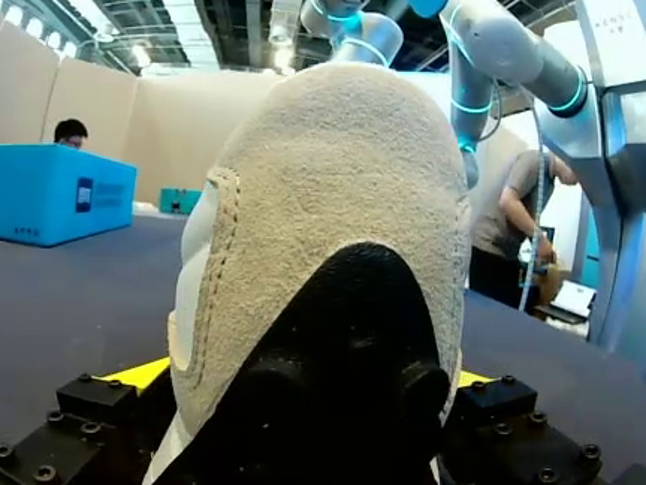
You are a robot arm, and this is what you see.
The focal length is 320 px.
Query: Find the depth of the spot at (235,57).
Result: It's about 448.0 cm away.
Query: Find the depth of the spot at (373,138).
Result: It's about 6.7 cm away.
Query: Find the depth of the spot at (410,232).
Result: It's about 6.6 cm away.
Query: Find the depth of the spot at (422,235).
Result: It's about 6.6 cm away.
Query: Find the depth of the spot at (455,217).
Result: It's about 7.1 cm away.
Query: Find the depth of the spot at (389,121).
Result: It's about 6.8 cm away.
